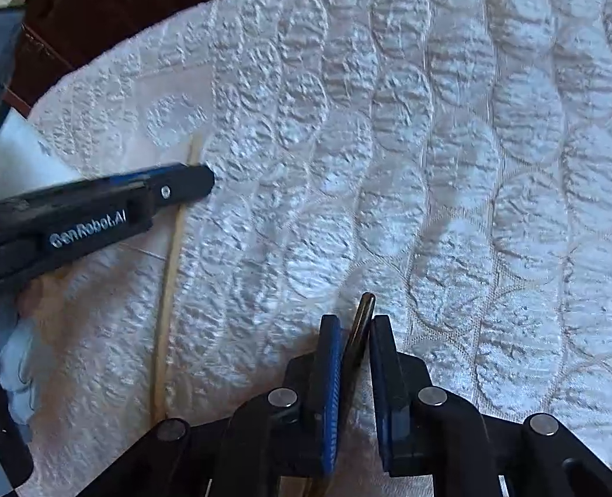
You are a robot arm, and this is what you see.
more distant of the point at (445,52) / the point at (376,387) = point at (445,52)
3D distance between the point at (376,387) and the point at (544,281) (m) = 0.073
distance from camera to the point at (280,93) (m) = 0.182
the point at (315,344) range from camera (m) = 0.137
farther object (the point at (544,281) | the point at (142,119)) = point at (142,119)
